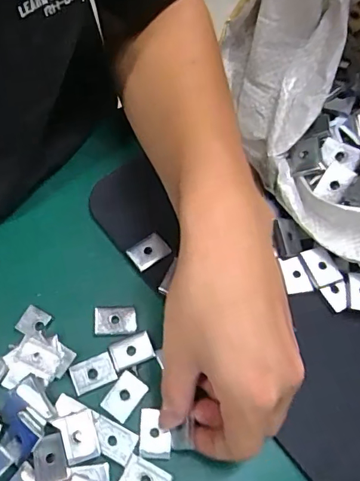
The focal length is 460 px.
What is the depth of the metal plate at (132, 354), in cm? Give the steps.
Edges: (111, 359), (151, 343)
Actual size ≈ 2.9 cm
Size in pixels = √((151 − 111)² + (359 − 343)²) = 43 px
Depth = focal length × actual size ÷ size in pixels = 460 × 2.9 ÷ 43 = 31.0 cm
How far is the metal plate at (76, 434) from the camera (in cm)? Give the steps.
Edges: (70, 413), (85, 461)
Actual size ≈ 3.0 cm
Size in pixels = √((85 − 70)² + (461 − 413)²) = 50 px
Depth = focal length × actual size ÷ size in pixels = 460 × 3.0 ÷ 50 = 27.6 cm
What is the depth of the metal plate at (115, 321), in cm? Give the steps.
Edges: (93, 322), (136, 321)
Actual size ≈ 3.0 cm
Size in pixels = √((136 − 93)² + (322 − 321)²) = 43 px
Depth = focal length × actual size ÷ size in pixels = 460 × 3.0 ÷ 43 = 32.1 cm
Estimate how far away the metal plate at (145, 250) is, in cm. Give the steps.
Edges: (132, 262), (164, 241)
Actual size ≈ 2.8 cm
Size in pixels = √((164 − 132)² + (262 − 241)²) = 38 px
Depth = focal length × actual size ÷ size in pixels = 460 × 2.8 ÷ 38 = 33.9 cm
